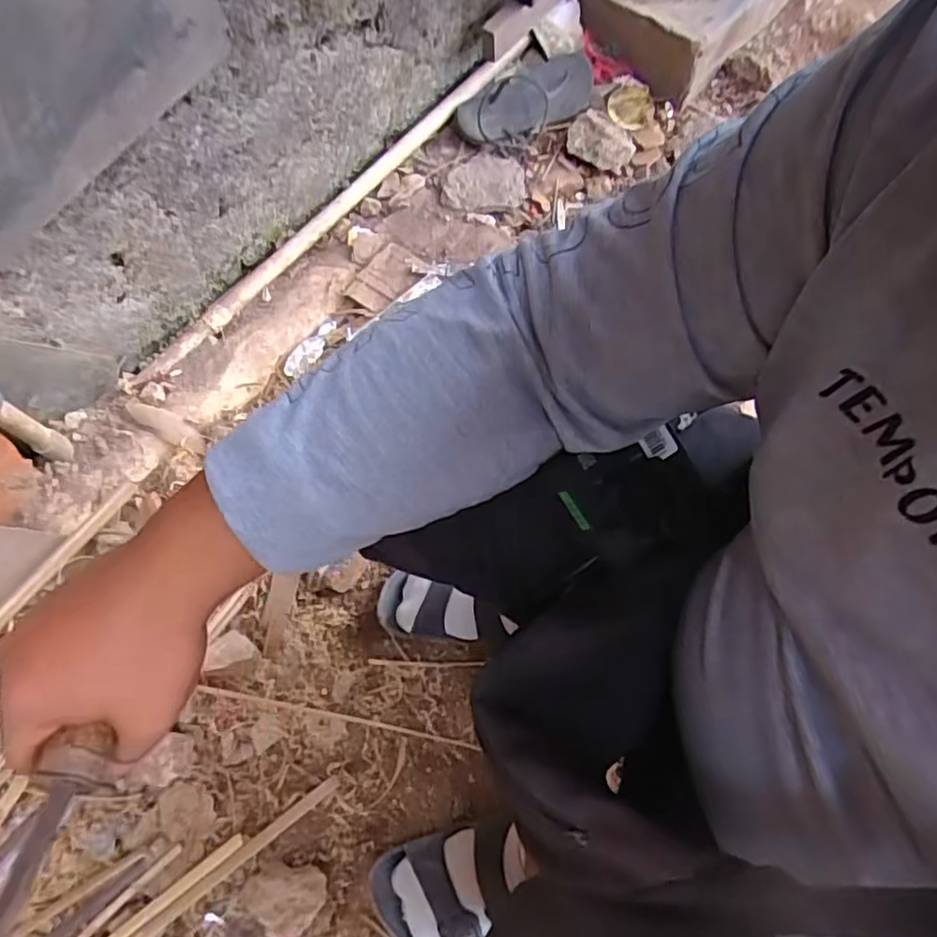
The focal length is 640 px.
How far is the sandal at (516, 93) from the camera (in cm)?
108.9
